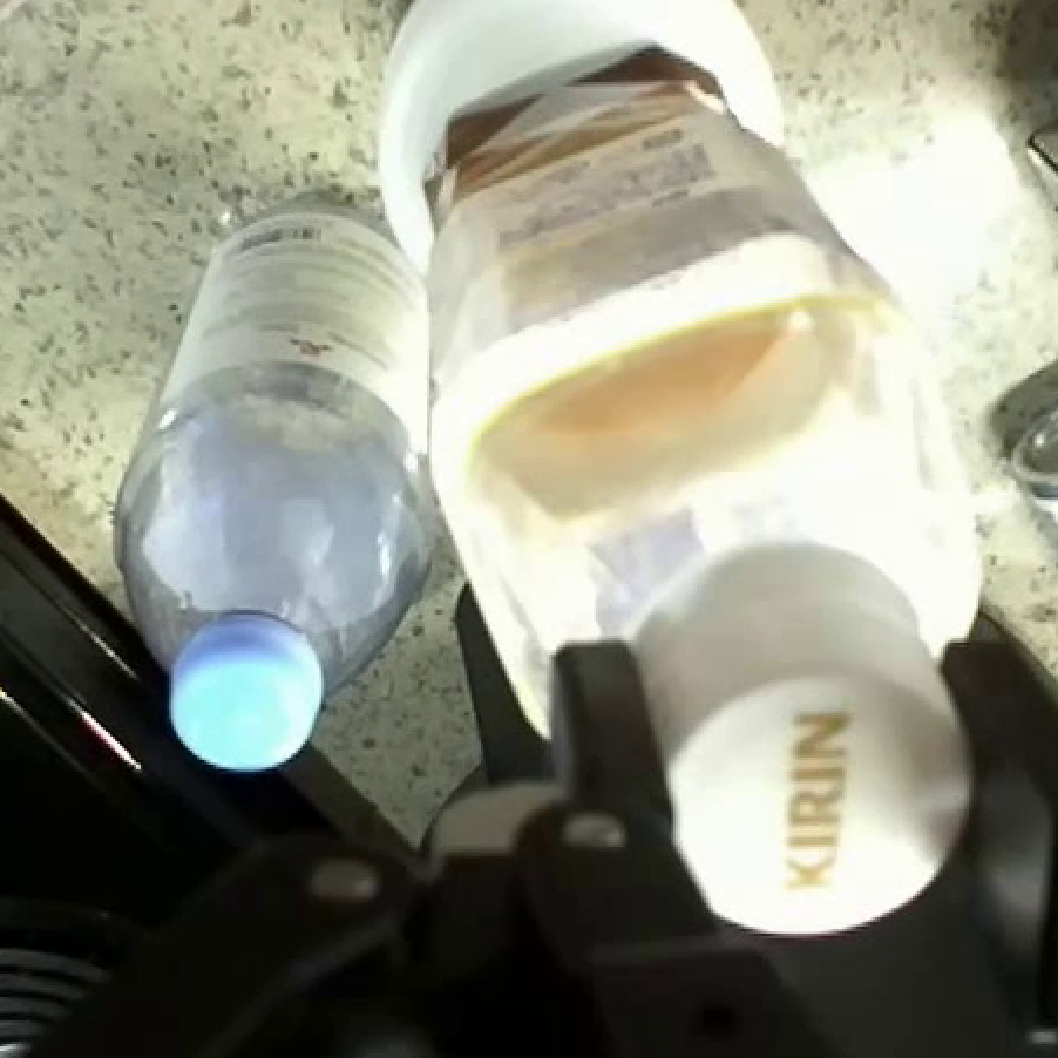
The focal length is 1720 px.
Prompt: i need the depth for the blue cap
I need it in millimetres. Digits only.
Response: 362

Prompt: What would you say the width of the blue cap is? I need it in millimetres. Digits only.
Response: 32

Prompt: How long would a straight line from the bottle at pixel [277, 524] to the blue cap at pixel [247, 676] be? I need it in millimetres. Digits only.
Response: 52

